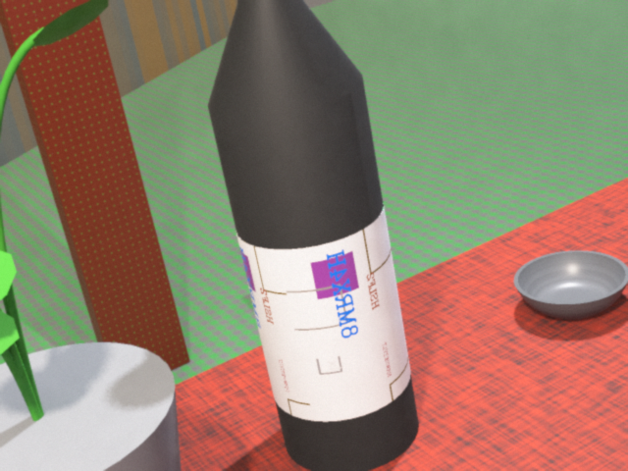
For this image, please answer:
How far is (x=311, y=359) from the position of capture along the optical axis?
60.5 cm

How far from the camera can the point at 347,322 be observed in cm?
59.5

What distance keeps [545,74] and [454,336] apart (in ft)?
10.502

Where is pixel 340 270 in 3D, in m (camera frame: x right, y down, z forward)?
(0.015, 0.019, 0.582)

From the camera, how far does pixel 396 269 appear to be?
260.1cm

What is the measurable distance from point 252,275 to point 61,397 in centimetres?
13.1

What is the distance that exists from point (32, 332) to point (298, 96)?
7.337 feet

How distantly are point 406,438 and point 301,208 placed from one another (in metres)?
0.175

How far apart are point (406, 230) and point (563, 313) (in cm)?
206.8

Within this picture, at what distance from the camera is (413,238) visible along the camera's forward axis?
274.3 cm

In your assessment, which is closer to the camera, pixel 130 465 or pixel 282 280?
pixel 130 465

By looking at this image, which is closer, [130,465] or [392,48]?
[130,465]

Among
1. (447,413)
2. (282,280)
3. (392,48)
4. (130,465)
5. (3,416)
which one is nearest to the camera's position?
(130,465)

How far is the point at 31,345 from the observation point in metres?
2.574

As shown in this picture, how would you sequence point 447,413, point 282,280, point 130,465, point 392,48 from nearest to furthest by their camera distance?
1. point 130,465
2. point 282,280
3. point 447,413
4. point 392,48

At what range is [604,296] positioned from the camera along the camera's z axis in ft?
2.378

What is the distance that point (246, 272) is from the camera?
2.009ft

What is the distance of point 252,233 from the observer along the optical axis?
1.913 feet

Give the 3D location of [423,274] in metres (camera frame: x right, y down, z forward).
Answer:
(0.090, 0.032, 0.858)

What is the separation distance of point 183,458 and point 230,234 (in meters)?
2.313

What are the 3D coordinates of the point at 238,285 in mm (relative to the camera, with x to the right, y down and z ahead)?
(-193, 127, 2678)

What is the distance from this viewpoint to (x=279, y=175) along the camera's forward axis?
557mm

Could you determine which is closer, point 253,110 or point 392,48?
point 253,110
